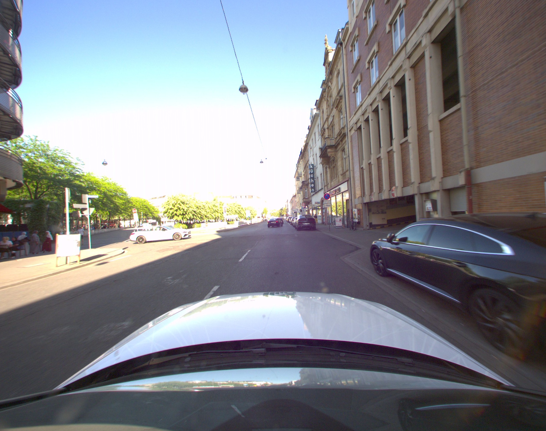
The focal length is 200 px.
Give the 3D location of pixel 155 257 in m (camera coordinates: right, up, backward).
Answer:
(-5.76, -2.02, -9.74)

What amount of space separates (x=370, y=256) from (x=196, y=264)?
5.60 m

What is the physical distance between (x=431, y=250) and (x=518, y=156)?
5.03 meters

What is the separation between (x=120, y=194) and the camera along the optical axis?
2167 inches

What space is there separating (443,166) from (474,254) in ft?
24.1

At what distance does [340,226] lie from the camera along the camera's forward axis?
21.9 metres

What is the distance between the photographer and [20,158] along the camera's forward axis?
32.9 ft

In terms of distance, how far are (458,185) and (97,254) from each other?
58.5ft

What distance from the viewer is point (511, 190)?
5619 millimetres

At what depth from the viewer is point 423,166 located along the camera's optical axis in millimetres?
9201

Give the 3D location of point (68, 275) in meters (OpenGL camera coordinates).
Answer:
(-7.20, -2.08, -7.06)

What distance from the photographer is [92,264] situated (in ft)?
30.1

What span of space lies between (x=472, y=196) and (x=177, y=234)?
18702 millimetres

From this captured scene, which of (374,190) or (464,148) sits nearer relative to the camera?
(464,148)

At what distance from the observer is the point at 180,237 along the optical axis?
17.7m

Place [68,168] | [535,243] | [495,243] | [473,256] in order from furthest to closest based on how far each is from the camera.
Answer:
[68,168], [473,256], [495,243], [535,243]

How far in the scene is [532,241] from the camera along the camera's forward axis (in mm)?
2099

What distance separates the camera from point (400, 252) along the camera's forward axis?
3997 mm

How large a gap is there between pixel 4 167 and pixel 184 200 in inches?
1176

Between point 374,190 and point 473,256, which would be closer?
point 473,256

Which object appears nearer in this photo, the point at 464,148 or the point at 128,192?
the point at 464,148

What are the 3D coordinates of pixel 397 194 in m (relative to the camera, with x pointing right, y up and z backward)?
(6.33, 1.04, -10.75)

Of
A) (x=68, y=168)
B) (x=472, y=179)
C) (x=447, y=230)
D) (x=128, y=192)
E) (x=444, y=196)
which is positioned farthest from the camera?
(x=128, y=192)
